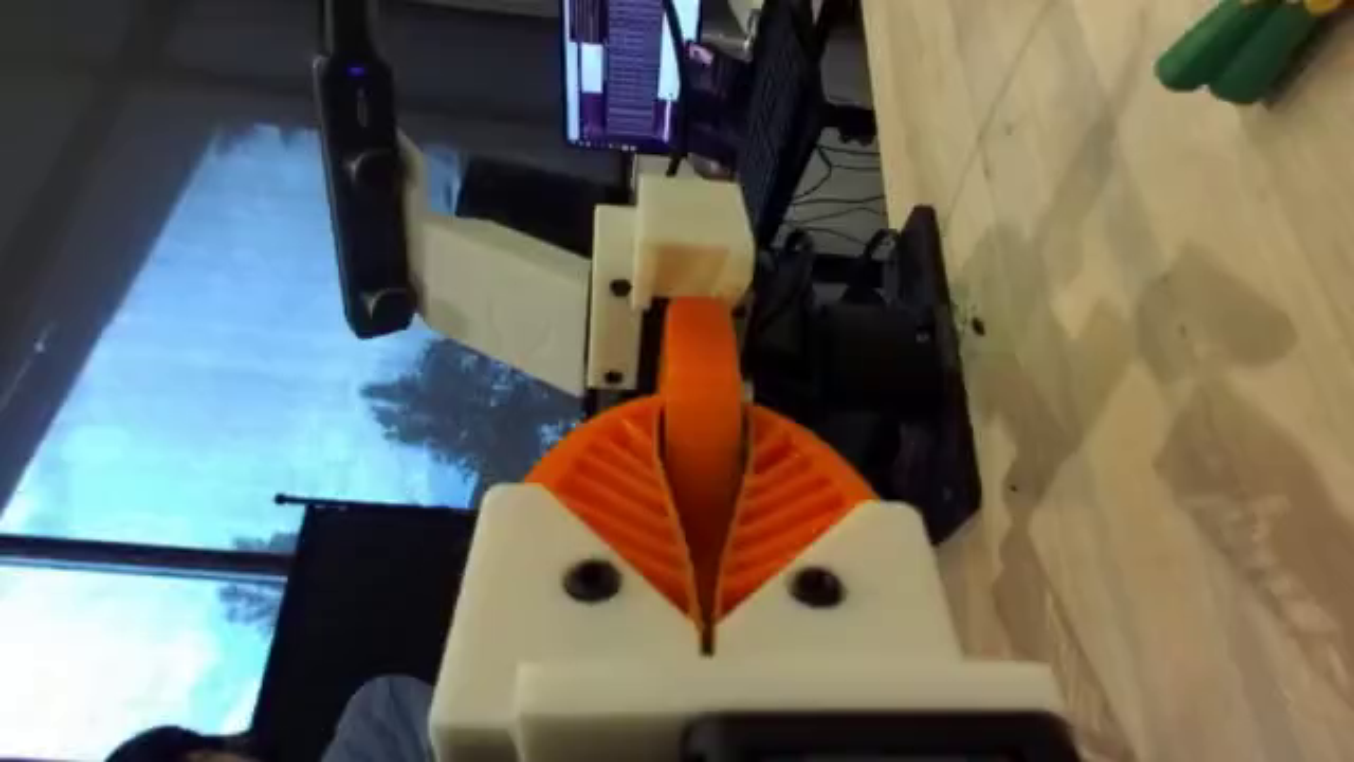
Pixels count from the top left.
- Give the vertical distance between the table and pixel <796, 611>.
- 15.6 cm
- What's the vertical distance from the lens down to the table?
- 17.8 cm
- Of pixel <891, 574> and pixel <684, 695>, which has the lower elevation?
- pixel <891, 574>
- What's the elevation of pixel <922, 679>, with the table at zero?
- 14.7 cm
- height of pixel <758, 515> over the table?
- 15.7 cm
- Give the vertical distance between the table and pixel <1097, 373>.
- 0.0 cm
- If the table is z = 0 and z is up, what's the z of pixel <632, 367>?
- 17.6 cm
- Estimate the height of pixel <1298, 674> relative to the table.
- 0.0 cm
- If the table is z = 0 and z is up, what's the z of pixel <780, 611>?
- 15.8 cm
